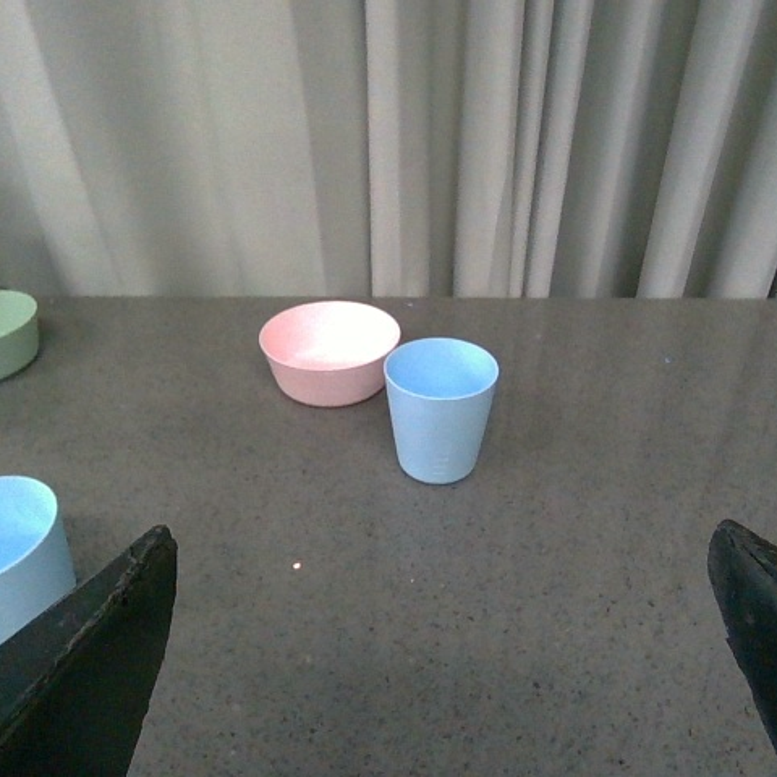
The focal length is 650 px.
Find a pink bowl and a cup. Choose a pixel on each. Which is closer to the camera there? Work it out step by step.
Pink bowl: pixel (327, 348), depth ≈ 60.9 cm
Cup: pixel (442, 379), depth ≈ 47.7 cm
Depths: 47.7 < 60.9
Answer: cup
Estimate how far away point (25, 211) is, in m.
0.700
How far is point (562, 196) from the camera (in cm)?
64.7
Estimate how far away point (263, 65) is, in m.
0.594
